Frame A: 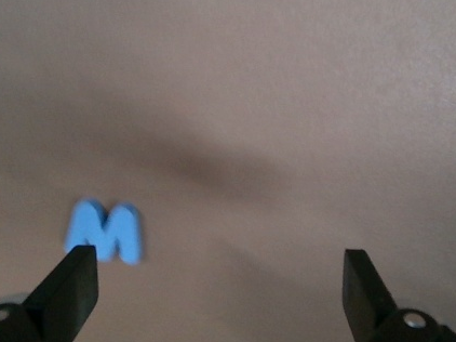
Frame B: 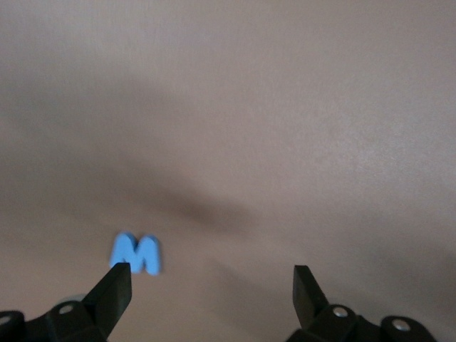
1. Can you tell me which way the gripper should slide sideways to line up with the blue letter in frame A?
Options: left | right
left
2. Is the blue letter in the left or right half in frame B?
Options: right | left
left
